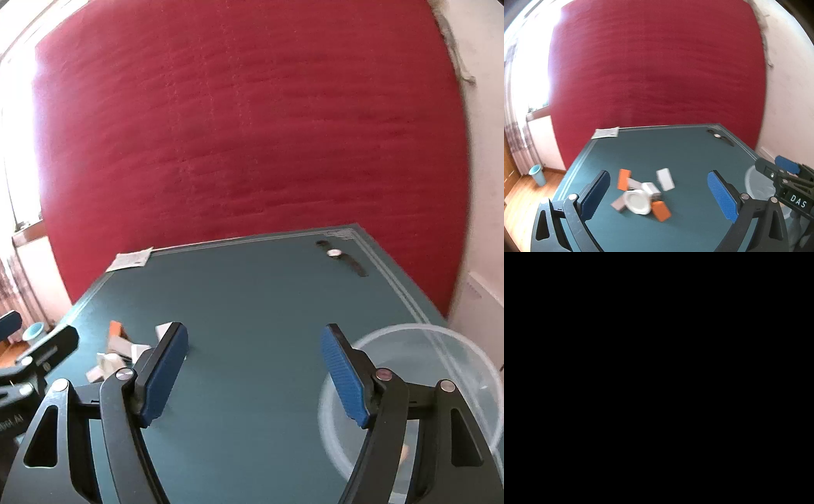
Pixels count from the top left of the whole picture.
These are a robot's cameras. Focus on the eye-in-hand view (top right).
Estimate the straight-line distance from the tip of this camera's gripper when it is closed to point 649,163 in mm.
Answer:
275

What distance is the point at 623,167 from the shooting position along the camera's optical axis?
38.2 centimetres

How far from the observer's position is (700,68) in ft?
1.921

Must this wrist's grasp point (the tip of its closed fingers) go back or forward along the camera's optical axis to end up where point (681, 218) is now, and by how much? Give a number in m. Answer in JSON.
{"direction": "forward", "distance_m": 0.086}

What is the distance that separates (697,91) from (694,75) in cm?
9.8

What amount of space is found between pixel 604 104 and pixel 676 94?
42.1cm

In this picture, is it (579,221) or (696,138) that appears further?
(696,138)

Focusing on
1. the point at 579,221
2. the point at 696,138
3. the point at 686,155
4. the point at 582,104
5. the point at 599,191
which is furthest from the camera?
the point at 582,104

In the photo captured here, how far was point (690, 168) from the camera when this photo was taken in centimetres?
36.9

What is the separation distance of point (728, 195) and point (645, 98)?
0.641 metres

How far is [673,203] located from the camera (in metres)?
0.257

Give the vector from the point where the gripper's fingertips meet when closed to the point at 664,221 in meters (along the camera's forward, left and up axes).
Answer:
(0.083, -0.009, -0.150)

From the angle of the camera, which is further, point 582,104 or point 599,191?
point 582,104

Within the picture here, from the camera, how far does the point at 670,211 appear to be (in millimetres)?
236

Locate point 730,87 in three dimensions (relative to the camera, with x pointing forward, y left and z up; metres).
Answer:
(0.635, -0.459, 0.318)

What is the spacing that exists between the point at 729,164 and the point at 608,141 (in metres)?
0.528

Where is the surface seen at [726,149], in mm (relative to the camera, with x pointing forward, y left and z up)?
(452, -283, -56)

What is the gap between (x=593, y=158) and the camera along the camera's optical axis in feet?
1.368

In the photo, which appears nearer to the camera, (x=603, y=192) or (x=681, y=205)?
(x=603, y=192)

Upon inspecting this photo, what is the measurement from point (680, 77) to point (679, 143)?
36.9 cm

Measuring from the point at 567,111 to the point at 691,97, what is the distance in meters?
0.809

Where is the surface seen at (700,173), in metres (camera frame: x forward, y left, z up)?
(0.346, -0.126, -0.116)

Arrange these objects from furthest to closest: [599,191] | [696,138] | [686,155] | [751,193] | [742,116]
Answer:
1. [742,116]
2. [696,138]
3. [686,155]
4. [751,193]
5. [599,191]

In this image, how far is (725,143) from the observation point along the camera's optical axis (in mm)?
500

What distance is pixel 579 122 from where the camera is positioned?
0.651 m

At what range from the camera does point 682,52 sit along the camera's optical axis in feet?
1.792

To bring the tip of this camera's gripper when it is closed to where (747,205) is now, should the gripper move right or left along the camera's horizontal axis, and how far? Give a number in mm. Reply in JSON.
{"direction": "right", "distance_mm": 55}
